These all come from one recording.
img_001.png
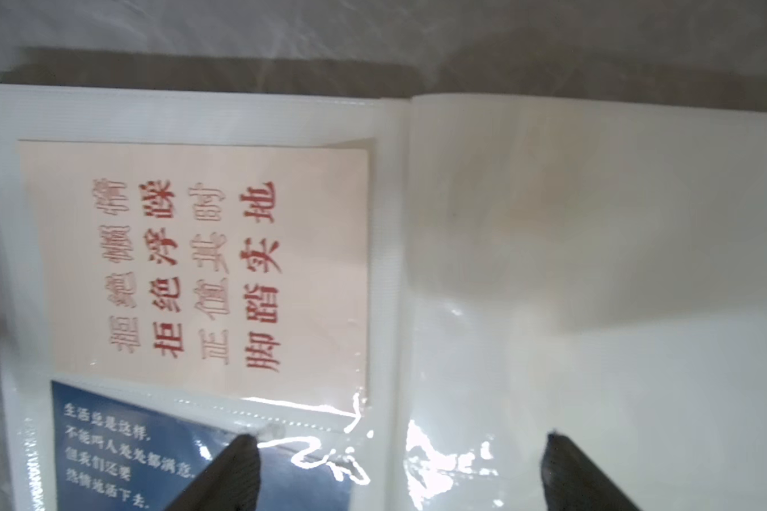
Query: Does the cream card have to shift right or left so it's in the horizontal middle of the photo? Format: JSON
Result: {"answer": "right"}
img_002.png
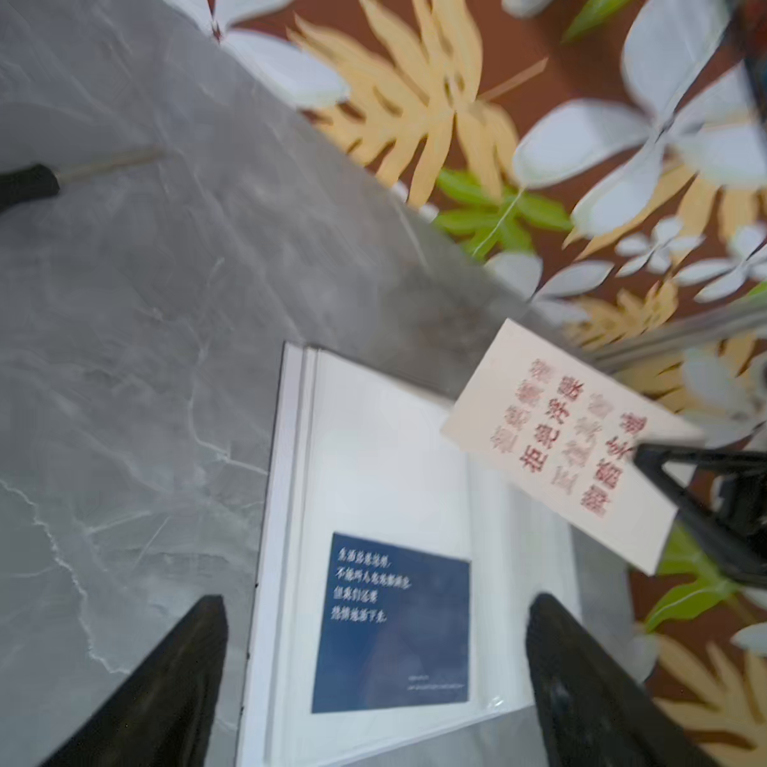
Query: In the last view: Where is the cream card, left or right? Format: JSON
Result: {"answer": "right"}
